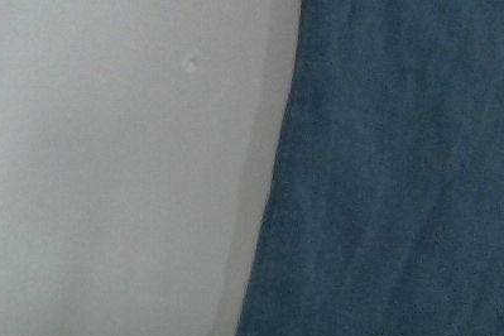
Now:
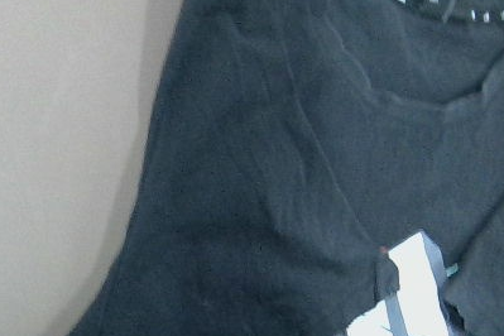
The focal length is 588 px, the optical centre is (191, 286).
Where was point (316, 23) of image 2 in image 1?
out of view
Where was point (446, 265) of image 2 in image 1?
out of view
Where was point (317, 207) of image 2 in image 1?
out of view
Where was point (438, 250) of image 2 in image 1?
out of view
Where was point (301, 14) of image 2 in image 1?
out of view
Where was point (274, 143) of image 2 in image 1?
out of view
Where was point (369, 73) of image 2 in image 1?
out of view
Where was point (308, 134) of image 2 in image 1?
out of view
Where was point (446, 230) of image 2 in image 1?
out of view
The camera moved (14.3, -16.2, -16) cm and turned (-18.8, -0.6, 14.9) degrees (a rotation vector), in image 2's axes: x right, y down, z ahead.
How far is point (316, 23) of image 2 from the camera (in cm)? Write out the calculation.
Match in image 1: out of view, so can't triangulate
Estimated depth: about 35.3 cm
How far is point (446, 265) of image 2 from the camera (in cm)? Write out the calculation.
Match in image 1: out of view, so can't triangulate
Estimated depth: about 37.8 cm
